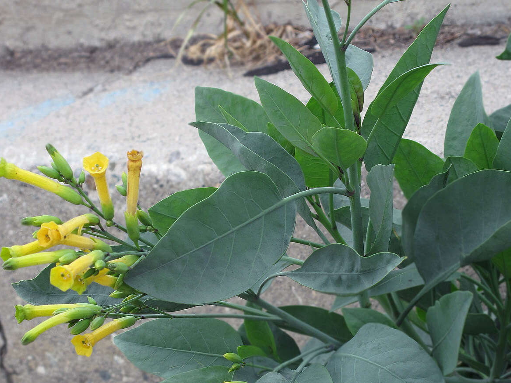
the flower tube at (37, 181) distance from lens (centimeters): 37.4
the cluster of yellow flower at (79, 243) long side (centimeters): 7.5
camera-to-broad green leaf at (219, 242) distance (centimeters): 34.4
